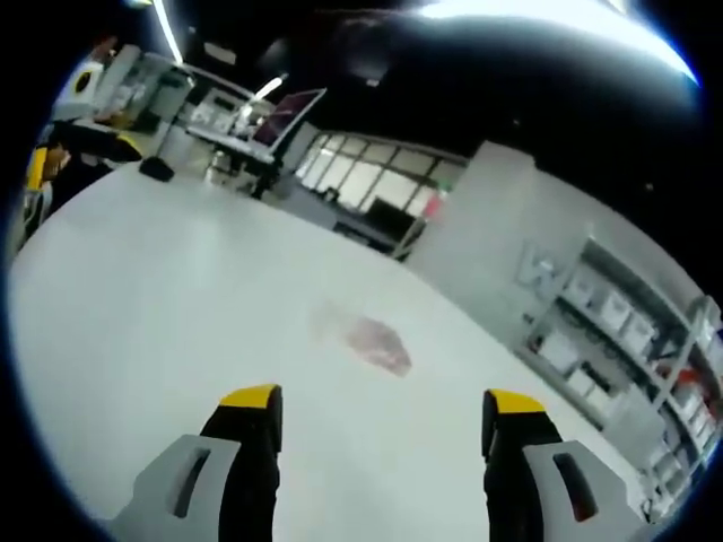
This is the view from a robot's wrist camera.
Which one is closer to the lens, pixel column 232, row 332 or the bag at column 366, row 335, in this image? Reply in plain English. Depth-wise, of pixel column 232, row 332 and the bag at column 366, row 335, the nearer is pixel column 232, row 332.
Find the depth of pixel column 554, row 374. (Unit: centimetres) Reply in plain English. From the viewpoint of this photo, pixel column 554, row 374 is 149.4cm away.
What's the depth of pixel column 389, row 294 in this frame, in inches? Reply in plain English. Pixel column 389, row 294 is at a depth of 22.4in.
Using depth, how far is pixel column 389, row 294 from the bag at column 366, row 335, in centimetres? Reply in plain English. The distance separating pixel column 389, row 294 and the bag at column 366, row 335 is roughly 26.3cm.
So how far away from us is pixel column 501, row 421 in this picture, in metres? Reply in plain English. Relative to the camera, pixel column 501, row 421 sits at a depth of 0.075m.
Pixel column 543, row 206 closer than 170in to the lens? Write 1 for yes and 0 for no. 1
